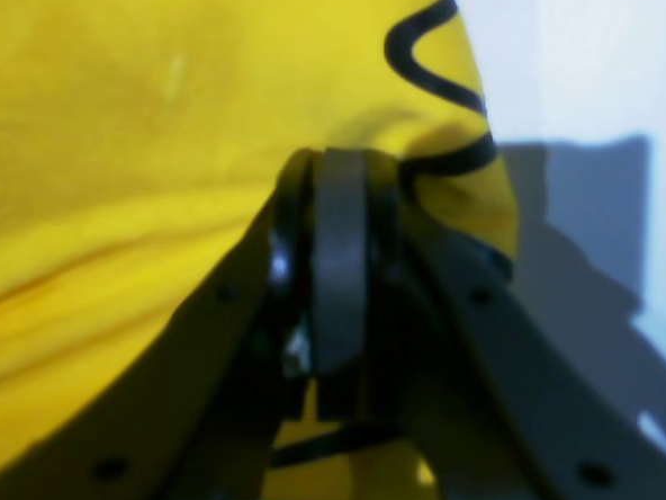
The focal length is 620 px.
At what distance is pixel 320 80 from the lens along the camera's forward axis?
11.4 cm

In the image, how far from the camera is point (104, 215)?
137mm

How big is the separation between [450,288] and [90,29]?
95mm

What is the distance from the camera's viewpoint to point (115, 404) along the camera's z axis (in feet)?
0.219

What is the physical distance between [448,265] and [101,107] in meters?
0.084

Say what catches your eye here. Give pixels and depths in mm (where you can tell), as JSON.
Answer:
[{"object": "T-shirt", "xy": [23, 127]}, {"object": "black cursive lettering", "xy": [402, 46], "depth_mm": 111}]

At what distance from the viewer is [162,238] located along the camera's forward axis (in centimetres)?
13.4

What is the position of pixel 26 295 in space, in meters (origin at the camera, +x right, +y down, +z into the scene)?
(-0.072, 0.011, 0.148)

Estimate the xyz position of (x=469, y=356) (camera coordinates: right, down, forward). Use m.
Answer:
(0.016, 0.012, 0.072)

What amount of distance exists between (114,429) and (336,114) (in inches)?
2.80

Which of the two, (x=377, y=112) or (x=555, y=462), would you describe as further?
(x=377, y=112)

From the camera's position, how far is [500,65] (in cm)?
11.0

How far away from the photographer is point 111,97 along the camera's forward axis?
0.422 feet

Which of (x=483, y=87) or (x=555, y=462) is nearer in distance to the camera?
(x=555, y=462)

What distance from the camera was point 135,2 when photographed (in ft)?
0.411

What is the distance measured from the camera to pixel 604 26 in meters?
0.102

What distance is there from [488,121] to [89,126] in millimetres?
82

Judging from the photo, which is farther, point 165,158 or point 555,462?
point 165,158
